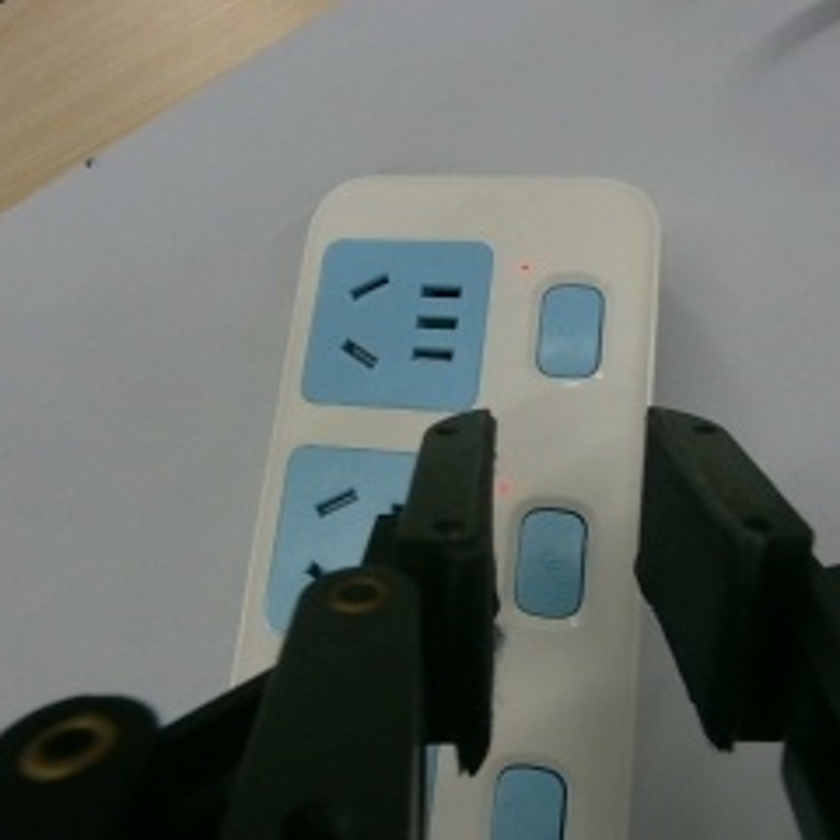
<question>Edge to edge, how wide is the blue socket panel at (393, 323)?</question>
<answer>~3.4 centimeters</answer>
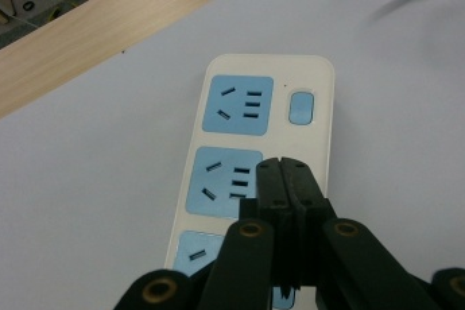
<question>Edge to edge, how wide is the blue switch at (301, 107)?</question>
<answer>~1.2 centimeters</answer>
